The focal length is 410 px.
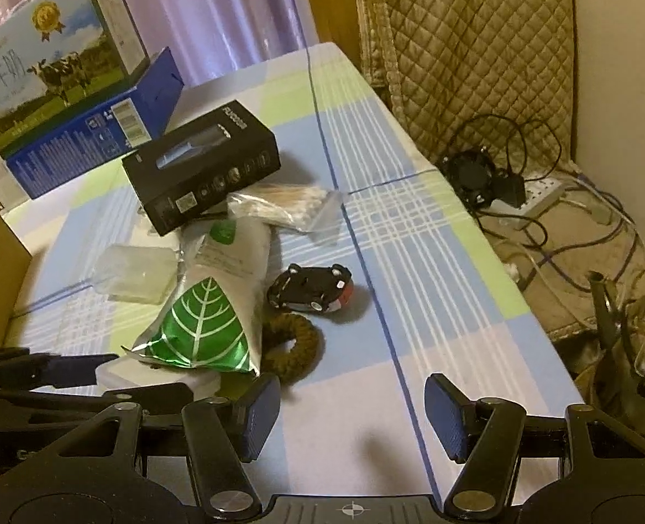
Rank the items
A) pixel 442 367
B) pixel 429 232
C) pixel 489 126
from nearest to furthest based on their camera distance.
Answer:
pixel 442 367 < pixel 429 232 < pixel 489 126

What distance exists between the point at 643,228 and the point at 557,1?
0.47 m

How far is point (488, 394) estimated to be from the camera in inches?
8.41

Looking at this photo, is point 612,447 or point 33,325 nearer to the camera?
point 612,447

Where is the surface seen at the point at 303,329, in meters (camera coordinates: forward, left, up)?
(0.262, 0.013, -0.043)

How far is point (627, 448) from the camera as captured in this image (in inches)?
2.34

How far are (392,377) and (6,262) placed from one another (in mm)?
471

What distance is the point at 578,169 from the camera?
776mm

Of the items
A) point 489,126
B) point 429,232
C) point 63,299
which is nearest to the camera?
point 429,232

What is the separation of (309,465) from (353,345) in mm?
83

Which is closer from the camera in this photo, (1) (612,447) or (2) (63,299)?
(1) (612,447)

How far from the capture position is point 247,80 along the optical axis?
2.111 ft

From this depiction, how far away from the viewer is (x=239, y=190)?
0.35 metres

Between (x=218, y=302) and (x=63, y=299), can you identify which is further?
(x=63, y=299)

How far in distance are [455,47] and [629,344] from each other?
570mm

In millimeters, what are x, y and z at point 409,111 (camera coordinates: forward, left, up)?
(719, -158, 279)

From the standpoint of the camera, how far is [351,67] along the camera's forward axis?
0.58 metres

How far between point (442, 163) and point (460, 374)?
2.124ft

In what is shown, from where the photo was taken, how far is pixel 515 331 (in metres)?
0.24

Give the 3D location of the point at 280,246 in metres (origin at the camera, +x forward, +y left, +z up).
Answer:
(0.344, 0.035, 0.013)

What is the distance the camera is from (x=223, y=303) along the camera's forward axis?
0.830 feet

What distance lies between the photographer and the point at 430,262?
293 mm

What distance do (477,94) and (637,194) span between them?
370 mm
